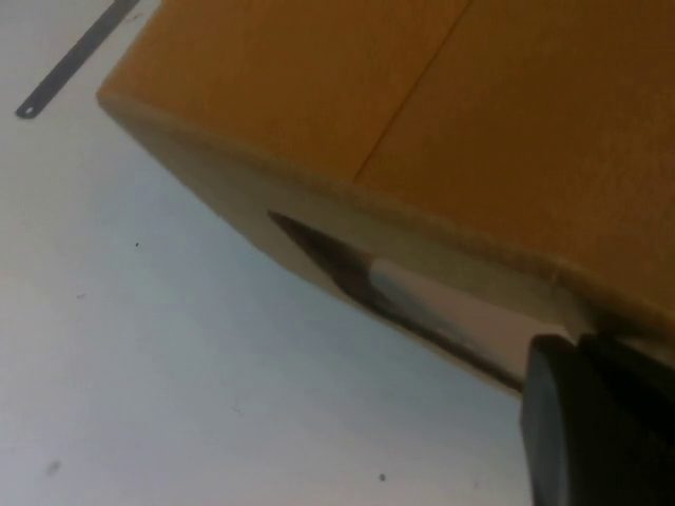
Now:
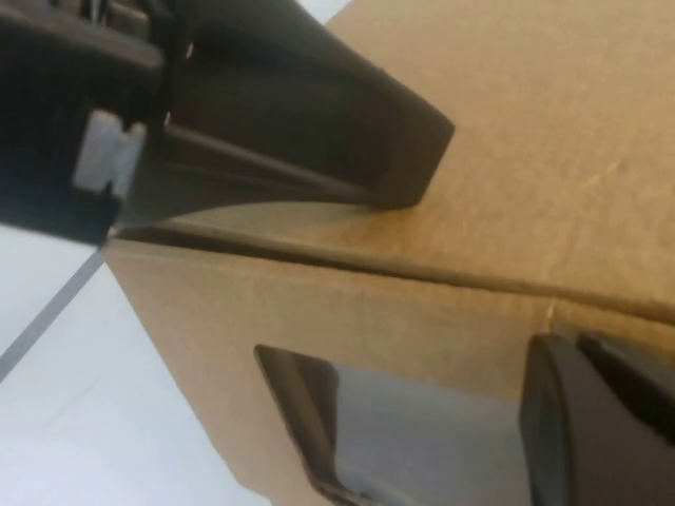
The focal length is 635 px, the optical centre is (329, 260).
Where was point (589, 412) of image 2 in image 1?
on the gripper
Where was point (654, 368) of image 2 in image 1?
on the gripper
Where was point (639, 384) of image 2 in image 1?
on the gripper
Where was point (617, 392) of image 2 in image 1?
on the gripper
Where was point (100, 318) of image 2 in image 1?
out of view
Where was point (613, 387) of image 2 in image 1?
on the gripper
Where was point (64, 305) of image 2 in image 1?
out of view
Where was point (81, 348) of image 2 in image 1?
out of view
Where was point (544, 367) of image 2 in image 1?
on the gripper
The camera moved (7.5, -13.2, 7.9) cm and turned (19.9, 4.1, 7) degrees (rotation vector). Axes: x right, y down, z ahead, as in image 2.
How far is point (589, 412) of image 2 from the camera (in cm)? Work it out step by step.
Same point in image 1: it moves with the camera, so can't triangulate
Estimated depth ≈ 7.1 cm
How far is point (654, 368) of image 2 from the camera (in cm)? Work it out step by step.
Same point in image 1: it moves with the camera, so can't triangulate
Estimated depth ≈ 9.1 cm
